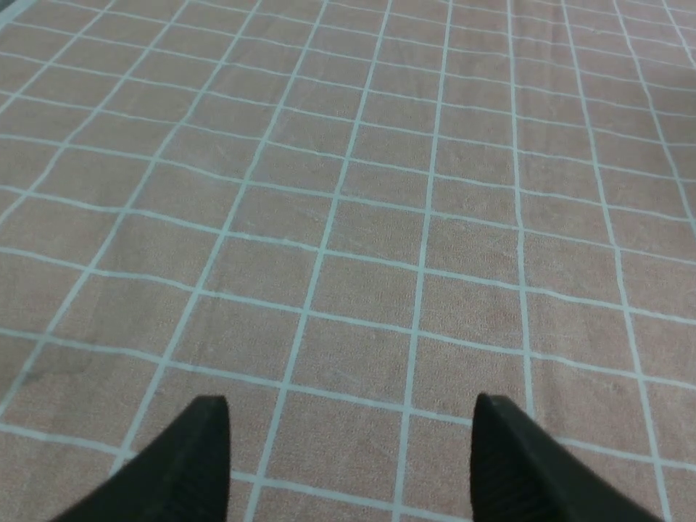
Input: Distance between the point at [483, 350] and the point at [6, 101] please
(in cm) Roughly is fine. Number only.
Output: 29
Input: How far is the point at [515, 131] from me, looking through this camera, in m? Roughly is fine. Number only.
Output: 0.40
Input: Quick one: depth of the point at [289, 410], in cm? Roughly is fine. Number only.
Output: 24
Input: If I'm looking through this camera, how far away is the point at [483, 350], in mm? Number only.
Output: 273
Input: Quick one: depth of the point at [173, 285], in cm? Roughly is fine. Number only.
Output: 28
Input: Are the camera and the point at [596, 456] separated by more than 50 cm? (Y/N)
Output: N.
